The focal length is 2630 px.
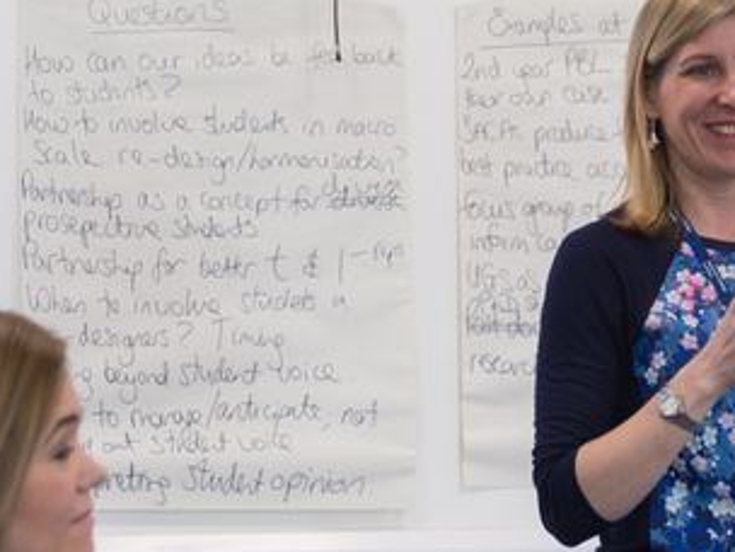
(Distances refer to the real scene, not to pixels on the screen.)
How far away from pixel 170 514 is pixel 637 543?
4.97 feet

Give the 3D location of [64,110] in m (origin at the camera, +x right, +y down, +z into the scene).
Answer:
(-0.44, -0.24, 3.92)

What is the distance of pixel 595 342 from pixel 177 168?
5.05 ft

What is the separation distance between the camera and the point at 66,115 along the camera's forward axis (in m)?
3.92

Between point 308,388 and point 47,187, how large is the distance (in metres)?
0.49

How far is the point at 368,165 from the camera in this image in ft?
13.2

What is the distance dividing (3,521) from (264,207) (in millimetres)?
1870

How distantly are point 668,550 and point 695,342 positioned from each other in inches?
8.0

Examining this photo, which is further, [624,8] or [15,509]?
[624,8]

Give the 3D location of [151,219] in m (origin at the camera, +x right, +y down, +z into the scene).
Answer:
(-0.32, -0.08, 3.94)

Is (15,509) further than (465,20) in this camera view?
No

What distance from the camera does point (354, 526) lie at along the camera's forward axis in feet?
13.1

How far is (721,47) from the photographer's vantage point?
258cm

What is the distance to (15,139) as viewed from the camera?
3.89m

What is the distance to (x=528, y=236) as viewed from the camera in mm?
4096

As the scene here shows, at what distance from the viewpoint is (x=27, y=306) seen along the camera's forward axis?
3881 millimetres

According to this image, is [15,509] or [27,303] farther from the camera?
[27,303]

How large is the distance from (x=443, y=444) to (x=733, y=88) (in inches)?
62.4

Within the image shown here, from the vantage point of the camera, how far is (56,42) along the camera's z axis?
12.8ft

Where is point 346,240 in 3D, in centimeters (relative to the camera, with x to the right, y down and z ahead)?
(-3, -5, 402)

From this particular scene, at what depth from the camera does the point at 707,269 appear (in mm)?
2547
